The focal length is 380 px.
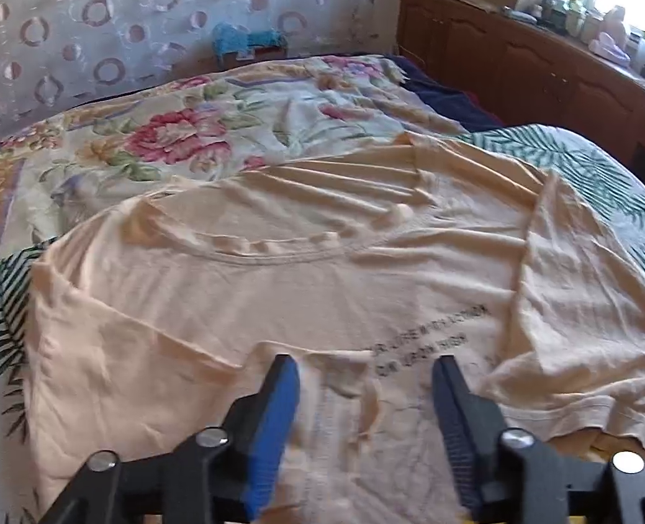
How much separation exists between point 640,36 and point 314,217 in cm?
165.1

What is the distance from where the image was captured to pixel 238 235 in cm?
23.4

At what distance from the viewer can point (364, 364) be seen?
0.561ft

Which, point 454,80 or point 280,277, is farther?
point 454,80

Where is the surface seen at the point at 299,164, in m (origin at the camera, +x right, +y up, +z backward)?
(-0.018, 0.073, -0.281)

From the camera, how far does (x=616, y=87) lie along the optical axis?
930mm

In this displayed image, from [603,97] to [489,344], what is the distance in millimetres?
1354

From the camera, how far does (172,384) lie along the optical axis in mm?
165

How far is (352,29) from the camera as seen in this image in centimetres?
175.9

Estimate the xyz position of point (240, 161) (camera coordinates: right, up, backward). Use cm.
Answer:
(-16.6, 20.1, -74.2)

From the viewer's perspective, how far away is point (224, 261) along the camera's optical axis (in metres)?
0.219

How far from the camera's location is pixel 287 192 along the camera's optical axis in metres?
0.263

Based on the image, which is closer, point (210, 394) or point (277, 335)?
point (210, 394)

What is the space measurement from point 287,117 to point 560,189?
29.23 inches

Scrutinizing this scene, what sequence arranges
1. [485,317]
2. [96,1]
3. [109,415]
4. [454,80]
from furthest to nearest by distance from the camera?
[454,80] → [96,1] → [485,317] → [109,415]

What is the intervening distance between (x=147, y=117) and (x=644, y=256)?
107.2 cm

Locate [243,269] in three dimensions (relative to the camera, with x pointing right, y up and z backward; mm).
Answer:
(-45, -4, -215)

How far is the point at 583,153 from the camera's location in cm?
34.3

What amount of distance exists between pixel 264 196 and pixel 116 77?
1712 millimetres

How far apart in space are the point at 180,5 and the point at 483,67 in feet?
4.583

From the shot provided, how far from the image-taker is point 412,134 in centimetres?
30.0

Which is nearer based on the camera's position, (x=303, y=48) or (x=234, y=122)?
(x=234, y=122)

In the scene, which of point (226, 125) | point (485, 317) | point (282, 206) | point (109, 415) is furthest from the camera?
point (226, 125)
